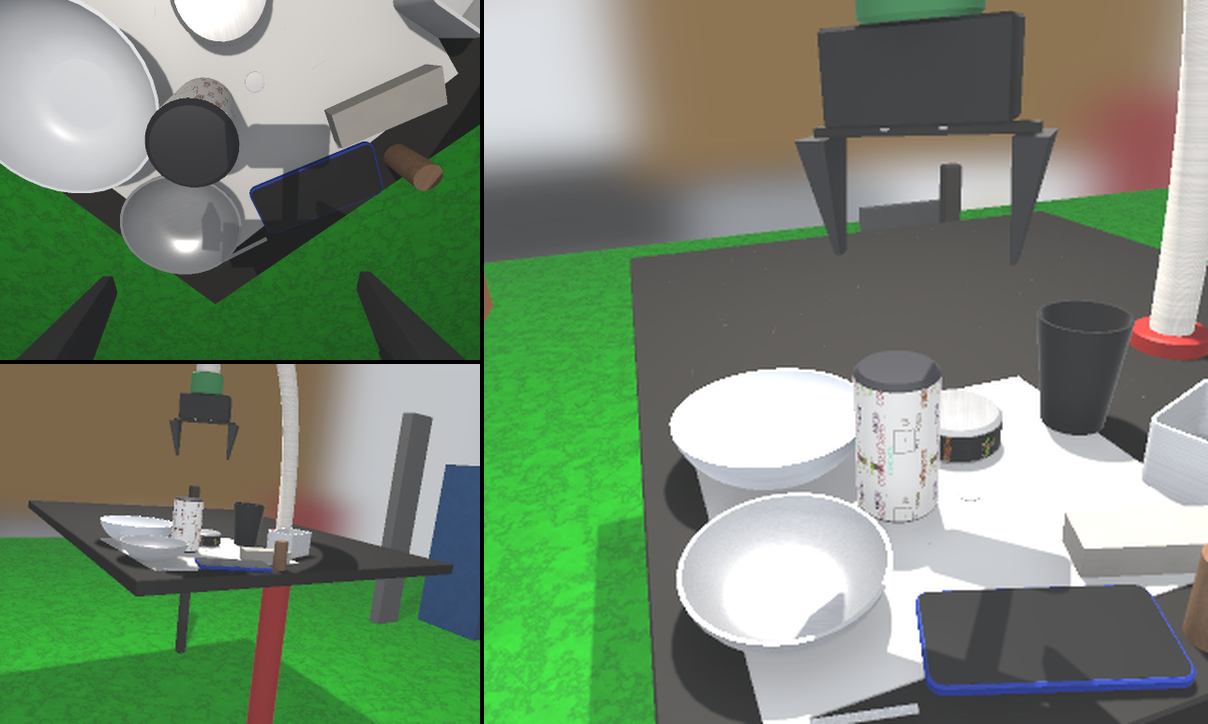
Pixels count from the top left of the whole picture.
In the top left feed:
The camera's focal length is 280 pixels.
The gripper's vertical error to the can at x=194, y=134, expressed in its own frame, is 4 centimeters up.
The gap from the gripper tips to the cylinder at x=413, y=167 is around 25 centimeters.
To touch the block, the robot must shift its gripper 15 centimeters right, 3 centimeters up and 19 centimeters forward.
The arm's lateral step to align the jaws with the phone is 10 centimeters right.
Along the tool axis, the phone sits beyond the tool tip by 21 centimeters.
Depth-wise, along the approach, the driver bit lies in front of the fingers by 21 centimeters.
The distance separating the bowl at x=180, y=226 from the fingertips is 25 centimeters.
